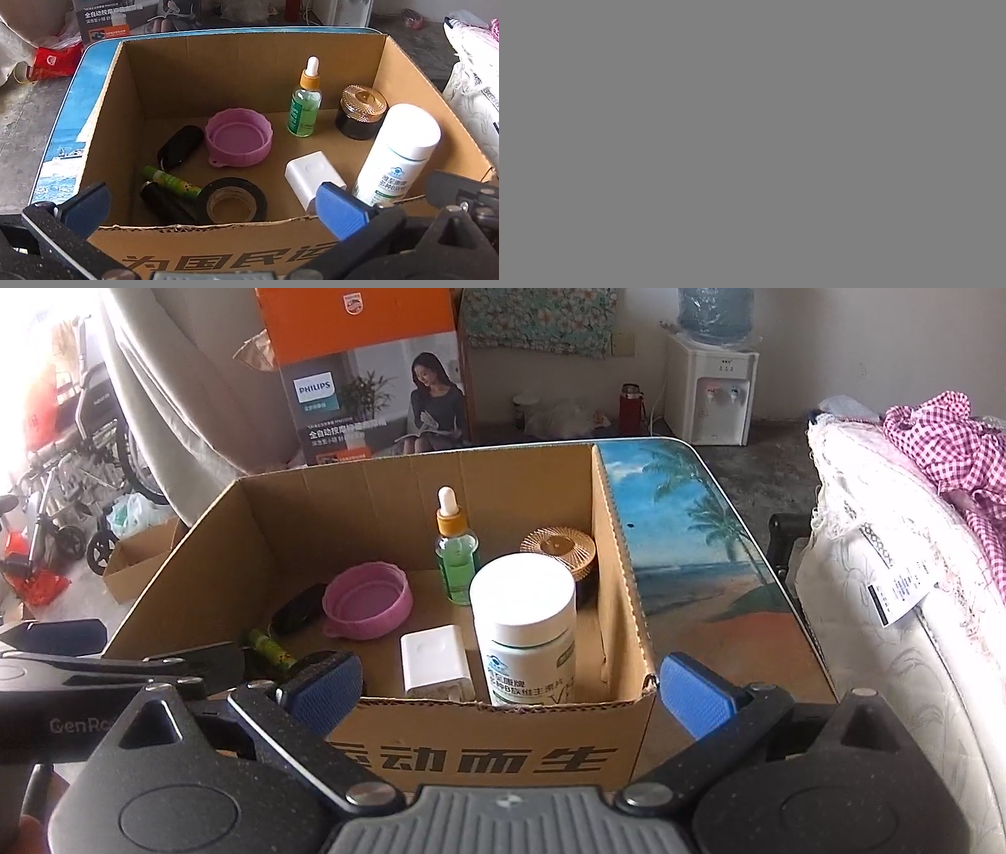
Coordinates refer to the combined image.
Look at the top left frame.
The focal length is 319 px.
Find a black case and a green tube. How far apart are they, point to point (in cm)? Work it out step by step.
Black case: at (180, 146), depth ≈ 34.9 cm
Green tube: at (169, 180), depth ≈ 30.5 cm
Offset in the image plane ≈ 3.0 cm
Depth offset = 34.9 − 30.5 = 4.4 cm
Total distance = √(offset in the image plane² + depth offset²) = √(3.0² + 4.4²) = 5.3 cm
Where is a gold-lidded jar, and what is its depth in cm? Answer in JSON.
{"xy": [360, 112], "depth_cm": 33.6}
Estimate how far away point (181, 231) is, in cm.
16.6
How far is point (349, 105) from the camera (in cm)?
34.4
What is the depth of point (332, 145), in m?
0.36
